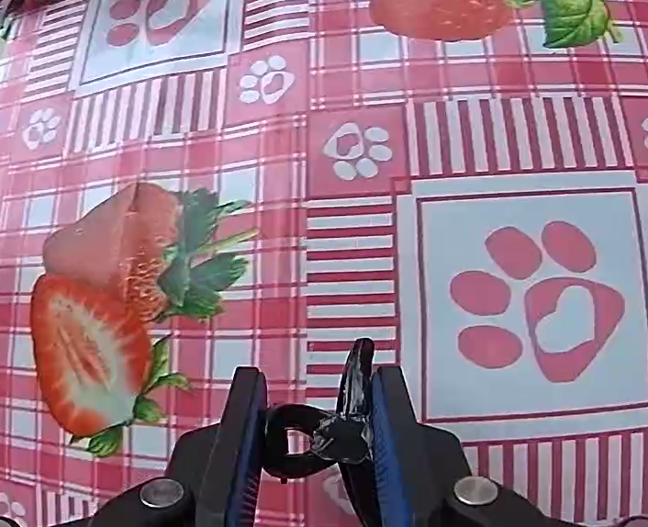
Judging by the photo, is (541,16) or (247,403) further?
(541,16)

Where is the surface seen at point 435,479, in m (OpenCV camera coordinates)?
(0.016, 0.032, 0.078)

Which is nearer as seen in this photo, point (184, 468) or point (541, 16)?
point (184, 468)

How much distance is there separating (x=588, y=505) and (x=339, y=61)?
15.5cm

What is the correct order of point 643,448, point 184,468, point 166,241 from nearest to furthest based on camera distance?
1. point 184,468
2. point 643,448
3. point 166,241

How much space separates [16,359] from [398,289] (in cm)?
13.8

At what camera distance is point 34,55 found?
0.22 m

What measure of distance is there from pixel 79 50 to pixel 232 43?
7.3 centimetres

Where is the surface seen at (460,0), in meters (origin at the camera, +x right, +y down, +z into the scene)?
(0.047, -0.089, 0.174)

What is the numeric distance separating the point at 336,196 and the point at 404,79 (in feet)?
0.14

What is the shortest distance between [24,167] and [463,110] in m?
0.17

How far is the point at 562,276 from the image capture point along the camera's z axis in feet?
0.48

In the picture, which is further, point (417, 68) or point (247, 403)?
point (417, 68)

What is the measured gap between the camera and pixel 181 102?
0.621ft

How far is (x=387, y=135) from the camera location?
168mm

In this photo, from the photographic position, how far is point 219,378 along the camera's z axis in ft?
0.54

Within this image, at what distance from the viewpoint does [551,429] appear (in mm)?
139

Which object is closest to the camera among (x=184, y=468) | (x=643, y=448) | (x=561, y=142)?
(x=184, y=468)

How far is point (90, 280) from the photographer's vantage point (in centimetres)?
18.1

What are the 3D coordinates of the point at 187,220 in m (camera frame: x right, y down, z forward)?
(-0.044, -0.014, 0.178)

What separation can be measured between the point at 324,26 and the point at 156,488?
159 millimetres

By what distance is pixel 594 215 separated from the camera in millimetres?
149

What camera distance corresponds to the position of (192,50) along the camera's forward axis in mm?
194
